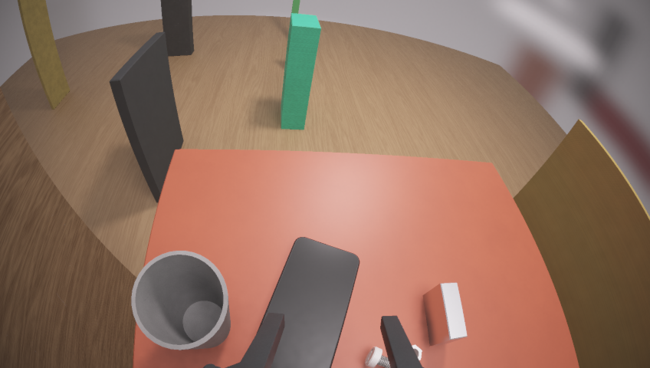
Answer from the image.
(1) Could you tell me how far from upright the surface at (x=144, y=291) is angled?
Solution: 7°
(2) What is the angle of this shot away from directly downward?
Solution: 41°
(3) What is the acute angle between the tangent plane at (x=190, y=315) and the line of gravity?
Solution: 90°
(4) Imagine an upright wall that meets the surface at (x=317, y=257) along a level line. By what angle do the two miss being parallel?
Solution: 90°
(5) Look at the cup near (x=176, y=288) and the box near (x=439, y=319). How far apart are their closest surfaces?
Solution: 18.0 cm
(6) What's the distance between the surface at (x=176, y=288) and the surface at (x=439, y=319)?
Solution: 22.7 cm
